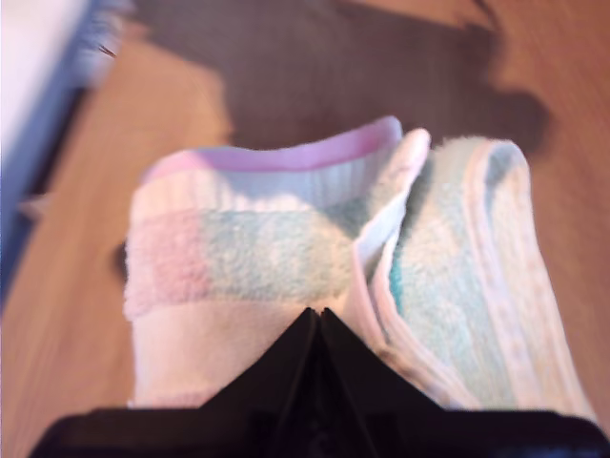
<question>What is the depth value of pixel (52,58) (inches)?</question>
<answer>8.8 in</answer>
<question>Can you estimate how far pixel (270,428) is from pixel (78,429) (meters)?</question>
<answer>0.027 m</answer>
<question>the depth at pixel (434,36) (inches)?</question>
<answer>7.5 in</answer>
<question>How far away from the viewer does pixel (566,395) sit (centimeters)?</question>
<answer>11.8 cm</answer>
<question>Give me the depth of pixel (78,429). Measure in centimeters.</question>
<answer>5.4 cm</answer>
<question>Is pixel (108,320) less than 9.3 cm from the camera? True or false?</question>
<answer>false</answer>
